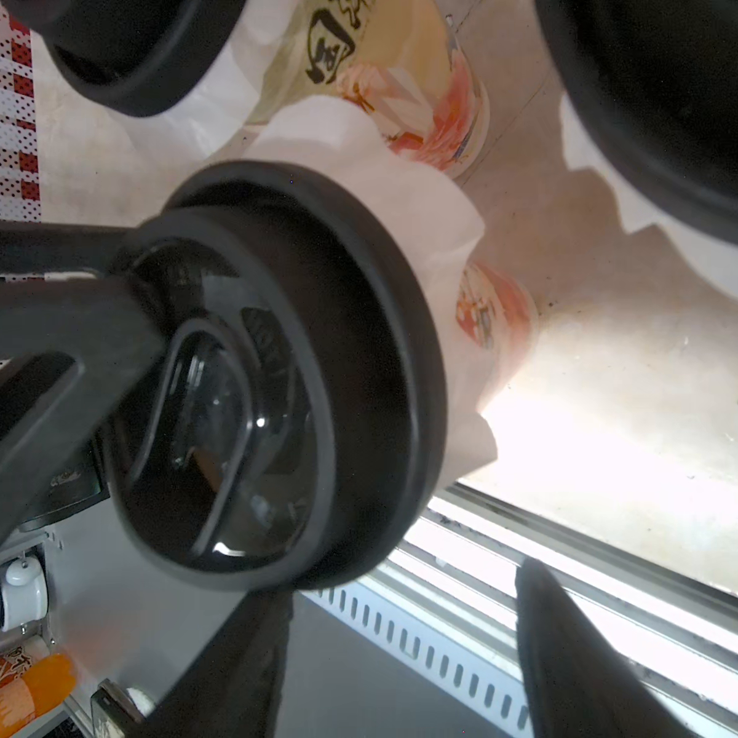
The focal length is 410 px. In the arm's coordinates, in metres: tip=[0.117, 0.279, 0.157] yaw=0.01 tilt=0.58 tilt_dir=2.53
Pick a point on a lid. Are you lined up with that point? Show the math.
Lid: pixel (131, 52)
Where the gripper would land: (532, 424)
Error right in the picture ≈ -0.056 m
Error up in the picture ≈ 0.112 m
Picture right, in the arm's axes = (cos(yaw), sin(yaw)) = (cos(0.01), sin(0.01)) = (1.000, 0.010)
Picture up, in the arm's axes = (-sin(yaw), cos(yaw)) = (-0.010, 1.000)
Move = error right × picture right + error up × picture up = -0.056 × (1.000, 0.010) + 0.112 × (-0.010, 1.000) = (-0.057, 0.111) m
Target = tip + move = (0.117, 0.279) + (-0.057, 0.111) = (0.060, 0.390) m
Length of the move = √((-0.057)² + 0.111²) = 0.125 m
Lined up (within 0.02 m)? 0.125 ≥ 0.02, so no
